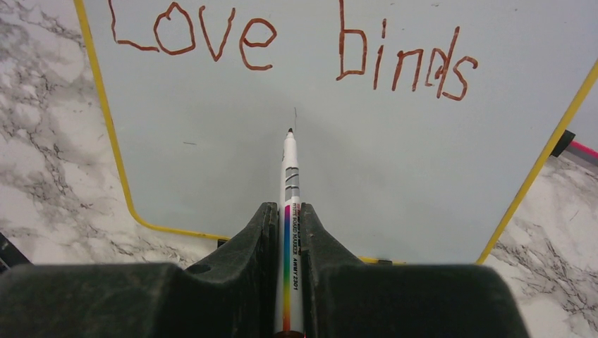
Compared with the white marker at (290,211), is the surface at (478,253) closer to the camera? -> no
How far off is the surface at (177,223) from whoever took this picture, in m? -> approx. 0.31 m
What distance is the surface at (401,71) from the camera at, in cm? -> approx. 20 cm
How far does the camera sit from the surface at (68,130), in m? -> approx. 0.38 m
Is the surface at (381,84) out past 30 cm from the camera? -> no
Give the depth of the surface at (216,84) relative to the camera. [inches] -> approx. 9 in
